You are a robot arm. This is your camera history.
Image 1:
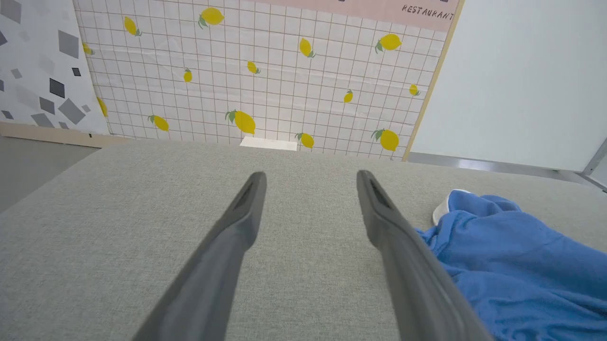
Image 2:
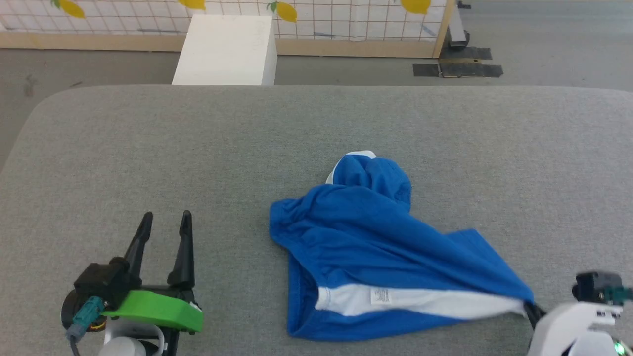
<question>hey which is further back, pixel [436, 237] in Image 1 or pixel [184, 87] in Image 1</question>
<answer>pixel [184, 87] in Image 1</answer>
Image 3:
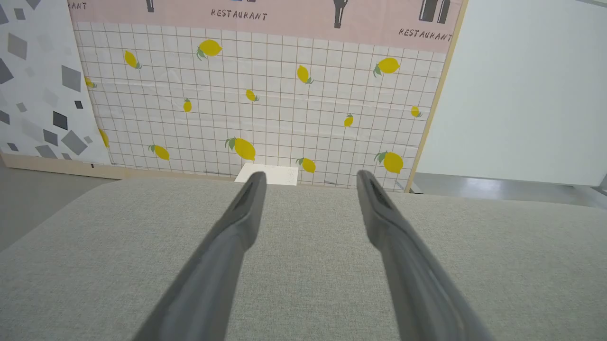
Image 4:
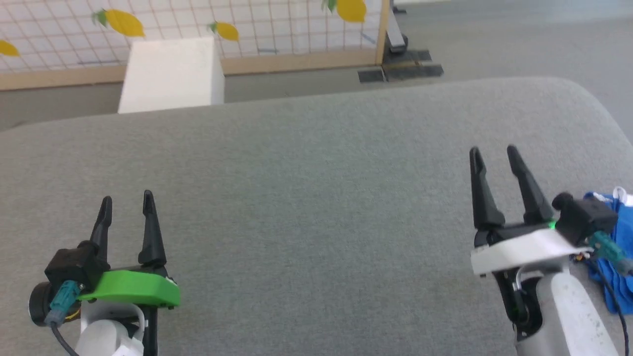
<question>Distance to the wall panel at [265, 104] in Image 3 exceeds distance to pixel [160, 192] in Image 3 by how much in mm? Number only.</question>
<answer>443</answer>
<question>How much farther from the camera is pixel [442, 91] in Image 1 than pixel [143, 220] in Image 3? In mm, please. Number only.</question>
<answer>690</answer>
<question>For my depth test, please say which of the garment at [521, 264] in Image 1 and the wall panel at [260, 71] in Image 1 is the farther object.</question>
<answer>wall panel</answer>
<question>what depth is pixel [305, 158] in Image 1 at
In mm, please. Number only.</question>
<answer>409</answer>
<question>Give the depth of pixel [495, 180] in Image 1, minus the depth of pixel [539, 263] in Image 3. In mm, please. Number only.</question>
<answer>146</answer>
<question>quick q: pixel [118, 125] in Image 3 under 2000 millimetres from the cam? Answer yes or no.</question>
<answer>yes</answer>
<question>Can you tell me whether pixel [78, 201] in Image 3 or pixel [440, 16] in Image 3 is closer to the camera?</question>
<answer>pixel [78, 201] in Image 3</answer>
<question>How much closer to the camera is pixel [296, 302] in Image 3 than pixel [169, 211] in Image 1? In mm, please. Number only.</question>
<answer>44</answer>
